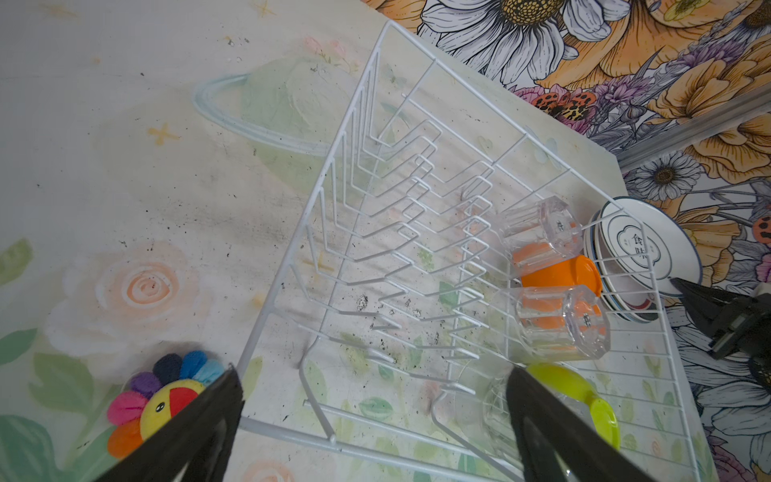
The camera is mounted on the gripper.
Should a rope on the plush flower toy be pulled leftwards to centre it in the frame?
No

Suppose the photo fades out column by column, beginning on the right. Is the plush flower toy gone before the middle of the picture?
No

